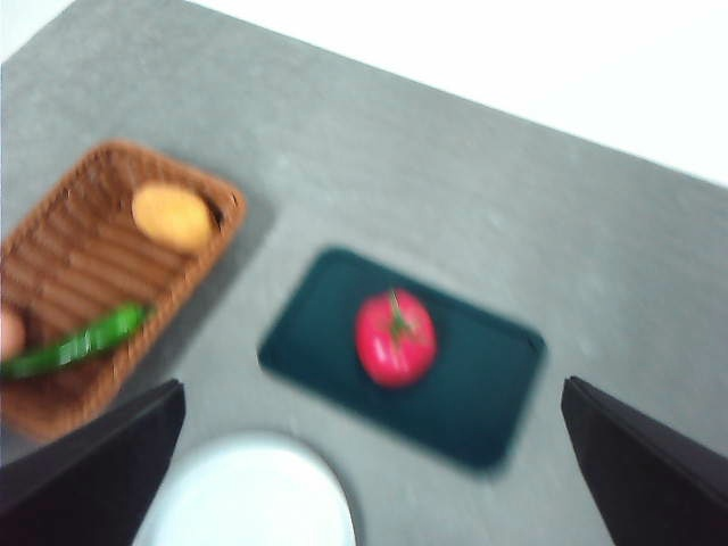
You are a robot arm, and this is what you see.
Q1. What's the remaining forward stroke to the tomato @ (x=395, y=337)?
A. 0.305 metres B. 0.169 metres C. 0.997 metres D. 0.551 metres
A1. A

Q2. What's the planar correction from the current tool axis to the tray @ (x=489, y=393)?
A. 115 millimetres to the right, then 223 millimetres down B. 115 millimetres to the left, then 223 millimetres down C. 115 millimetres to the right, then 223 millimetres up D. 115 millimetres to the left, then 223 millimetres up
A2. A

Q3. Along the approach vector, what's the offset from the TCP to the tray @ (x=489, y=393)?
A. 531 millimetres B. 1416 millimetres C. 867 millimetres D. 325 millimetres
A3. D

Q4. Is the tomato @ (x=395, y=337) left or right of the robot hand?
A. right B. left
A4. A

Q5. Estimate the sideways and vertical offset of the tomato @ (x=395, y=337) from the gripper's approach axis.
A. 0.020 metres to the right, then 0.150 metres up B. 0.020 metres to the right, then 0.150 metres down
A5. B

